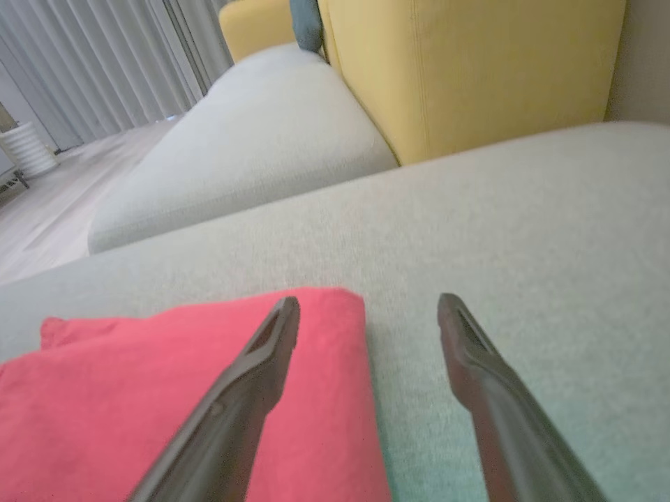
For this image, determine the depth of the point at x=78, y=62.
3241 mm
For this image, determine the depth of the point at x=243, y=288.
264 mm
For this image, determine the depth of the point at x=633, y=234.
210 mm
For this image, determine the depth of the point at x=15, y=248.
1690 mm
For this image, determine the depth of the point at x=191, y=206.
584 mm
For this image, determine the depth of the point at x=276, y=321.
98 mm
